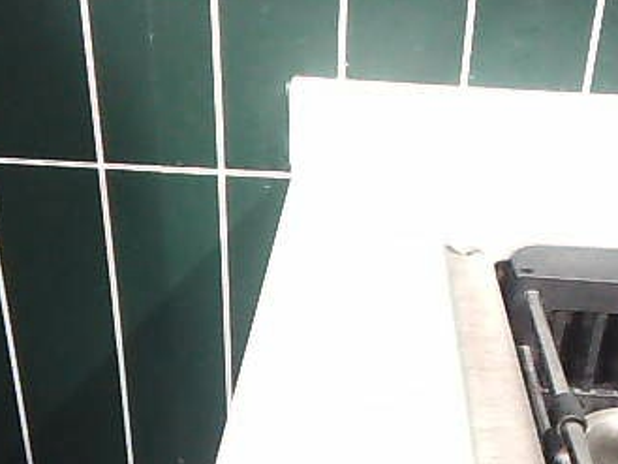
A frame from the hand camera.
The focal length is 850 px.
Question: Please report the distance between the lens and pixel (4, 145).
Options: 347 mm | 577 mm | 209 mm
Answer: 577 mm

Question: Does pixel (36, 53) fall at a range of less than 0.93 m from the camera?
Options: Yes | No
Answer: Yes

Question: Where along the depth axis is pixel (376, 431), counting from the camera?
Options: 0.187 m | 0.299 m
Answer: 0.299 m

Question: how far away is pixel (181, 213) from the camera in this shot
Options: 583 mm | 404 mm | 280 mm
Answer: 583 mm

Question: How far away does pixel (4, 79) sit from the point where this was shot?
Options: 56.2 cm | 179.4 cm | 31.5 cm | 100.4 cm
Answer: 56.2 cm

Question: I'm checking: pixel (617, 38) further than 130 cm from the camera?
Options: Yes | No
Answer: No

